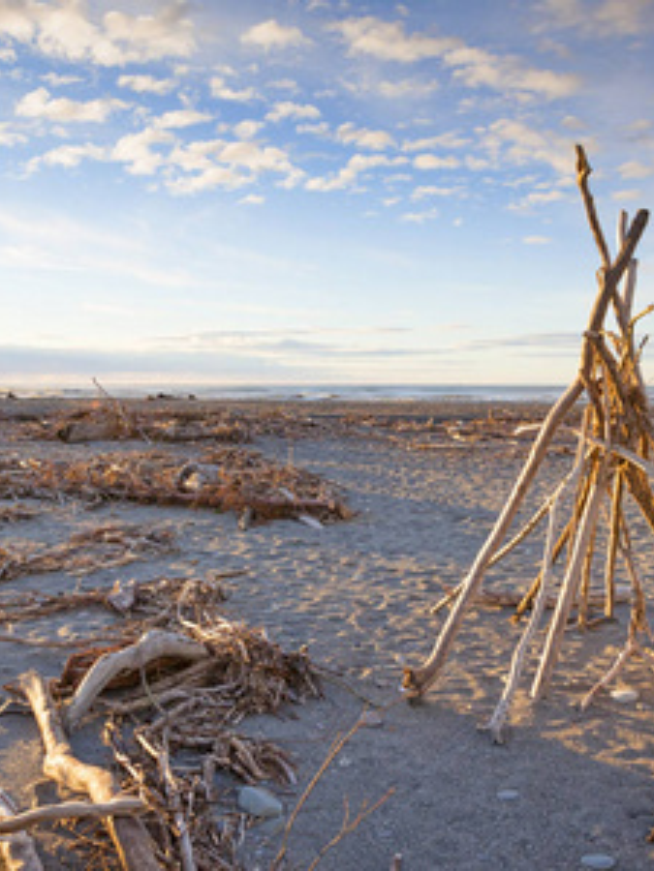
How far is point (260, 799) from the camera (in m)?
2.92
